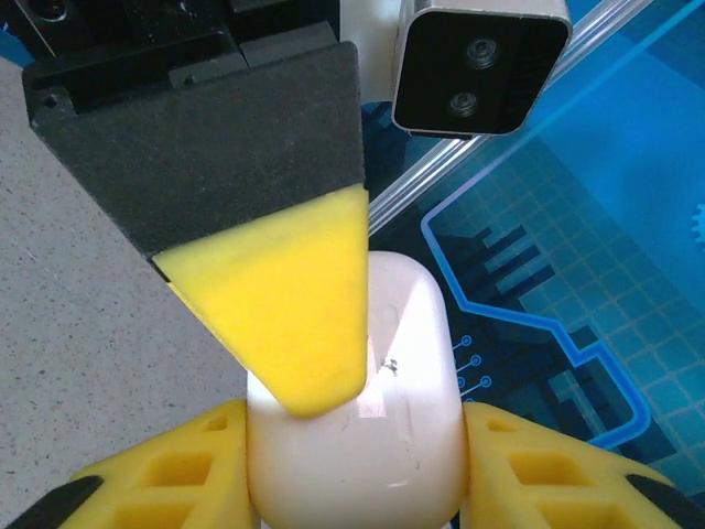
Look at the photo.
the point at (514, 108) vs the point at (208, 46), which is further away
The point at (514, 108).
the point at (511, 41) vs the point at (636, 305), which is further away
The point at (636, 305).
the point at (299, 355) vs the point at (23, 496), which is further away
The point at (23, 496).
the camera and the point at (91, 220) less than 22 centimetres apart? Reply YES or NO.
NO.
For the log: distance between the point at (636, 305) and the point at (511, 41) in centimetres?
57.0 centimetres.
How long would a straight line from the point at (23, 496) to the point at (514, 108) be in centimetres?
35.4 centimetres.
